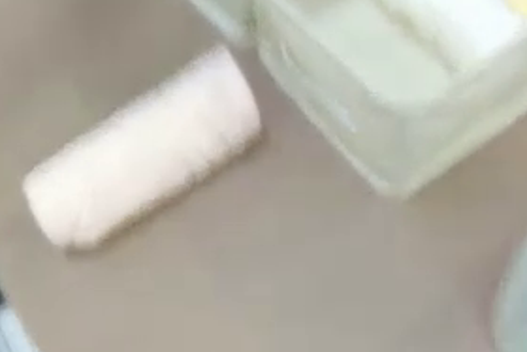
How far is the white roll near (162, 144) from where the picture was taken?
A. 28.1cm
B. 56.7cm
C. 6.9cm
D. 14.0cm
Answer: B
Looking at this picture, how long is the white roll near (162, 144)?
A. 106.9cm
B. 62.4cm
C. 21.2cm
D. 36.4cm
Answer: C
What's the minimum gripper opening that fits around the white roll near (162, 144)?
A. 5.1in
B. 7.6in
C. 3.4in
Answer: C
